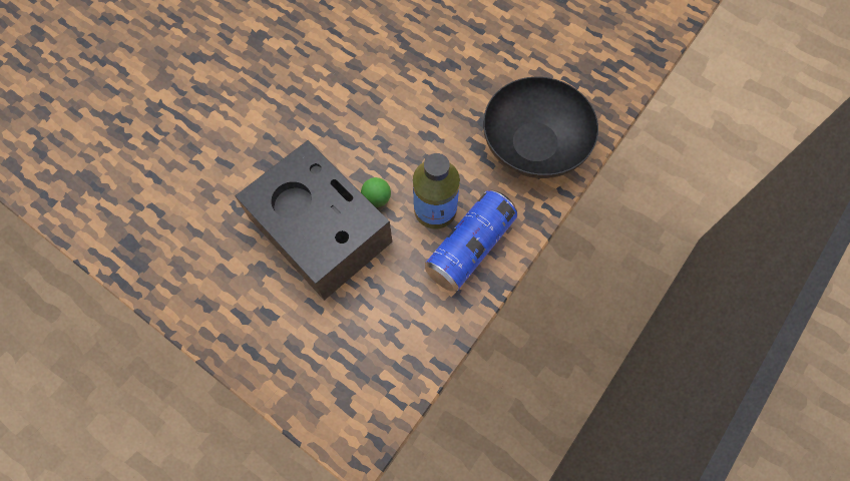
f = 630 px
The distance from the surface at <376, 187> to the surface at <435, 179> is 10.9 centimetres.
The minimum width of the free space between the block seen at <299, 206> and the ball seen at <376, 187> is 0.7 centimetres.
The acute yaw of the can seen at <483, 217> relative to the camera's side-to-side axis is 51 degrees.
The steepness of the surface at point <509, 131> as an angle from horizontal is 24 degrees.
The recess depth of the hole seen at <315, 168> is 0.7 centimetres.
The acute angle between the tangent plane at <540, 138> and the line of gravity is 90 degrees.
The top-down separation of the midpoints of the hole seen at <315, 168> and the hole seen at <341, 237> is 10.1 centimetres.
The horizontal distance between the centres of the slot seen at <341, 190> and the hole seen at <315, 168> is 4.6 centimetres.
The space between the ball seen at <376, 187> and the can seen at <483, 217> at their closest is 9.5 centimetres.
